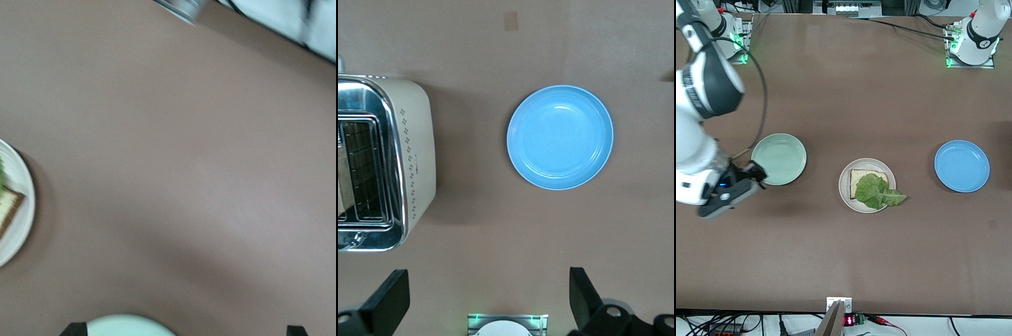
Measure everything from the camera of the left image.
1. Compute the displacement from the fingertips to the beige plate at (19,187) in the end-effector frame. Give it in mm. Leave out the unit. Count right and down and forward as positive.
-249, -57, +303
